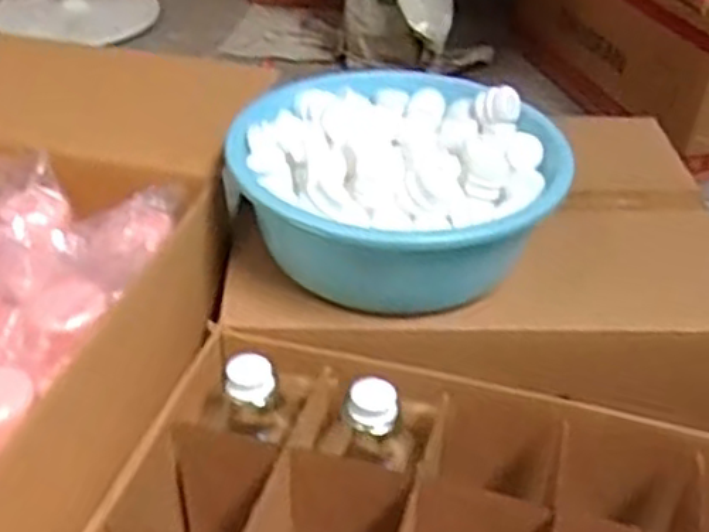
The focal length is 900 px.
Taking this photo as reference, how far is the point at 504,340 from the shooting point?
0.94m

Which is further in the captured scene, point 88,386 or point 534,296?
point 534,296

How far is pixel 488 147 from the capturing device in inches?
40.12

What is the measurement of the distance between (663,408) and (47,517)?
2.142 ft

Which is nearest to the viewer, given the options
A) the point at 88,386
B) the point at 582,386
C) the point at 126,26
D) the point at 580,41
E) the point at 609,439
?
the point at 88,386

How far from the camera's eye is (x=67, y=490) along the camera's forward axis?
0.71 meters

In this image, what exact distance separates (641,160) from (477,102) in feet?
1.03

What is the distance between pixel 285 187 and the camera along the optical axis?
970mm

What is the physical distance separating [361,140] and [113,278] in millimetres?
307

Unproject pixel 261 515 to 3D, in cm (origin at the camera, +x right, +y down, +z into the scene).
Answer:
(-7.7, 20.6, 74.2)

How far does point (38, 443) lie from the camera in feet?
2.33

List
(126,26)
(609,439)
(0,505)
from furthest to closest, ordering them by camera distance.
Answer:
1. (126,26)
2. (609,439)
3. (0,505)

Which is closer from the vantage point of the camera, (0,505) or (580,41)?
(0,505)

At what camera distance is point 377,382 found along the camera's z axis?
841mm

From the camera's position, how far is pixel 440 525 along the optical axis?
2.983 ft

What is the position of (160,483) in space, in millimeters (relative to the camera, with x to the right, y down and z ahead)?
(-191, 214, 890)

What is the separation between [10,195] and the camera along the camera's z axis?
3.405 feet

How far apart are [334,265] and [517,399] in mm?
233

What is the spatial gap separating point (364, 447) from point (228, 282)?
9.89 inches

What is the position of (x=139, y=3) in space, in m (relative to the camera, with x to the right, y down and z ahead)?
(-0.531, -0.648, 2.235)

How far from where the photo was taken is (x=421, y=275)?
932mm

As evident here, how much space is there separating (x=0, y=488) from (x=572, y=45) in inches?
62.79

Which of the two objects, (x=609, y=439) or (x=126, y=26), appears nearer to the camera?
(x=609, y=439)
